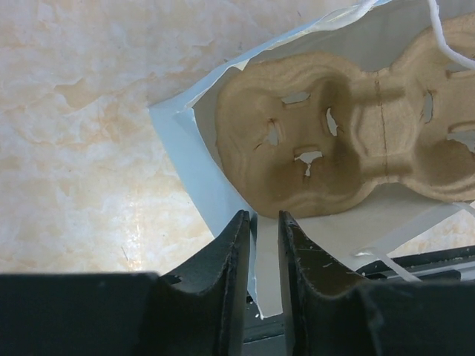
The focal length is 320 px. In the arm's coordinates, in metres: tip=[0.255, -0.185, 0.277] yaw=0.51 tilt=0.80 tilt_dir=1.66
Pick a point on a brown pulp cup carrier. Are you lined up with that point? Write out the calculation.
Brown pulp cup carrier: at (344, 129)
Where the gripper would land if lowered straight down: (179, 163)
Gap right in the image ≈ 0.068 m
Gap up in the image ≈ 0.041 m
Image right, in the arm's axes = (cos(yaw), sin(yaw)) = (cos(0.51), sin(0.51)) = (0.873, 0.488)
Image up, in the arm's axes = (-sin(yaw), cos(yaw)) = (-0.488, 0.873)
Move = gap right × image right + gap up × image up = 0.068 × (0.873, 0.488) + 0.041 × (-0.488, 0.873) = (0.039, 0.069) m
Goal = tip + move = (0.255, -0.185) + (0.039, 0.069) = (0.294, -0.116) m
Length of the move = √(0.039² + 0.069²) = 0.079 m
Lined up (within 0.02 m)? 0.079 ≥ 0.02, so no
